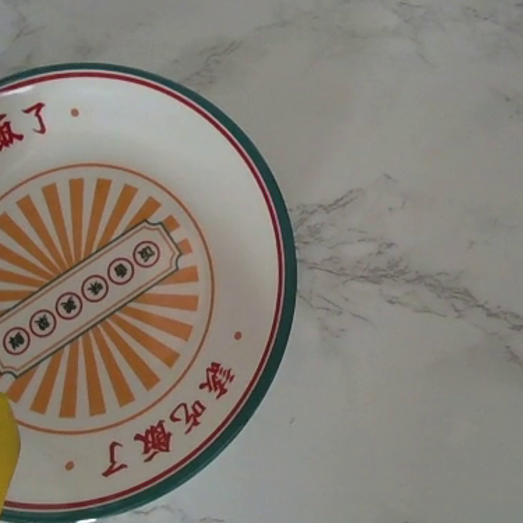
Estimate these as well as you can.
### The flat plate at pixel (71, 292) sideways from the fingers: how far in millimetres?
102 millimetres to the left

### Ignoring left-right and up-down, how far ahead of the fingers along the gripper's pointing direction is the flat plate at pixel (71, 292) in millimetres?
140 millimetres

